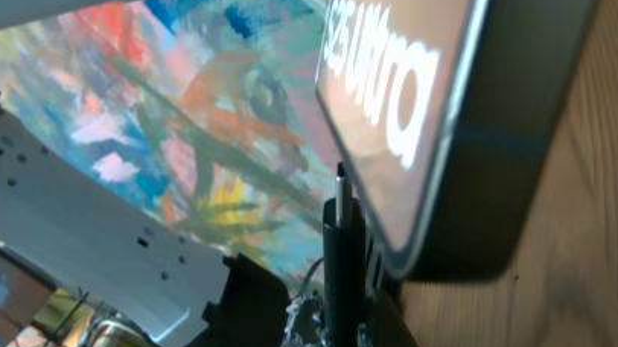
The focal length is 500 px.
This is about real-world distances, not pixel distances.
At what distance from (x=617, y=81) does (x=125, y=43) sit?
0.902 m

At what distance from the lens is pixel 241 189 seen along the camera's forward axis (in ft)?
4.052

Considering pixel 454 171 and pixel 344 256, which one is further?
pixel 344 256

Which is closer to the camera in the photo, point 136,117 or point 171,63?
point 171,63

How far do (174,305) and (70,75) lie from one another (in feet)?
3.158

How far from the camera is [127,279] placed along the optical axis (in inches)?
12.74

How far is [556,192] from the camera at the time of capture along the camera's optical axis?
0.392 meters

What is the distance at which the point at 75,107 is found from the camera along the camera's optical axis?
119.8 cm

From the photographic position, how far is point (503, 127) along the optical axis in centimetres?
3.2

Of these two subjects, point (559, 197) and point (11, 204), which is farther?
point (559, 197)

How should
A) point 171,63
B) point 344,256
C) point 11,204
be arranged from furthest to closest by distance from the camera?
point 171,63
point 11,204
point 344,256

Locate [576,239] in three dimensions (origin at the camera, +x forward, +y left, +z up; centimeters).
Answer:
(34.9, -19.3, -4.8)

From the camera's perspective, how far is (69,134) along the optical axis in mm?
1274

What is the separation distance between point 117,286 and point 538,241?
304 millimetres

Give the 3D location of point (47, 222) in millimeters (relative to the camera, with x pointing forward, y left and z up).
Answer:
(306, 157, -30)

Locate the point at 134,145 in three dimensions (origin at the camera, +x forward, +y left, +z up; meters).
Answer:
(1.232, 0.427, 0.070)

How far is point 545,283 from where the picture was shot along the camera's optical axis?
0.348 meters

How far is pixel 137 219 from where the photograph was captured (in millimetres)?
340

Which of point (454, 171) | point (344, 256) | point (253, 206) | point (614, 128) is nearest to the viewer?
point (454, 171)

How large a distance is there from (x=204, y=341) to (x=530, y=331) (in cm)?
22.1

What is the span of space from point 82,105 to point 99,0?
106.9cm

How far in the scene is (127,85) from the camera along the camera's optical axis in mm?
1102

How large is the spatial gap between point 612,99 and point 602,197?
0.340 feet
